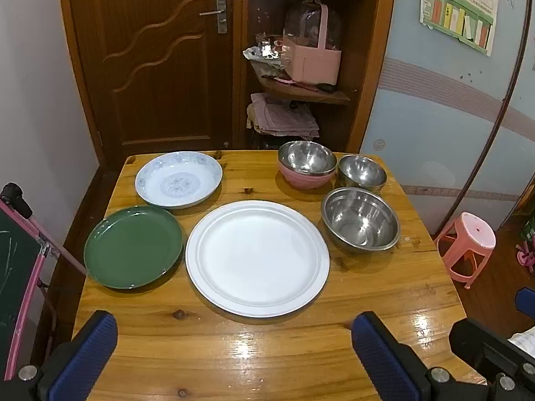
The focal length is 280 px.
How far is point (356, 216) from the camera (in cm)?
48.2
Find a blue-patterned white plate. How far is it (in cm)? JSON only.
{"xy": [178, 179], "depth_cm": 56.0}
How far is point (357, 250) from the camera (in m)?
0.40
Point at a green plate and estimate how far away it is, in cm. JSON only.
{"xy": [133, 246], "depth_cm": 44.3}
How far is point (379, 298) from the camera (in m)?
0.39
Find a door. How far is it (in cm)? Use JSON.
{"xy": [151, 39], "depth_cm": 107.4}
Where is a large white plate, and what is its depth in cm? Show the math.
Pixel: (257, 258)
Edges: (185, 259), (329, 259)
Span in the image = 329 - 185 = 144 px
Real span ≈ 22.1 cm
Distance from the camera = focal length * real span / span in the image = 280 * 22.1 / 144 = 43.0 cm
